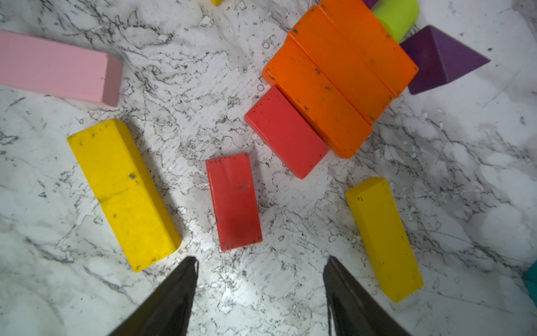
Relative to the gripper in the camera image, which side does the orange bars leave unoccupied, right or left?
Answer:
Left
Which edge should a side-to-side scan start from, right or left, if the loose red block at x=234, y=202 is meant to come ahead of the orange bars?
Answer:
Left
